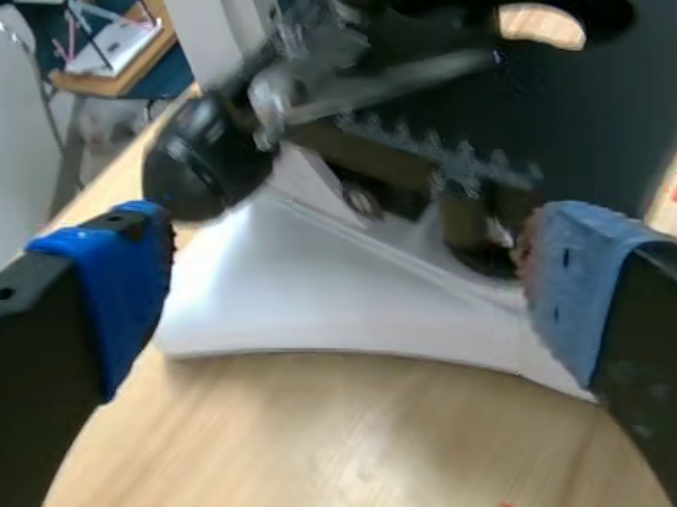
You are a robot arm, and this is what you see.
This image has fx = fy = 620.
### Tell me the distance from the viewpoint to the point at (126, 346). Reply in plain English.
It's about 115 mm away.

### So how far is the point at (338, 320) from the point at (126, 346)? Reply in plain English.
Estimated: 193 mm.

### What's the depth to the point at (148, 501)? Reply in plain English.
The depth is 319 mm.

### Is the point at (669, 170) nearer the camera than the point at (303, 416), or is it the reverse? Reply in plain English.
The point at (669, 170), by the look of it.

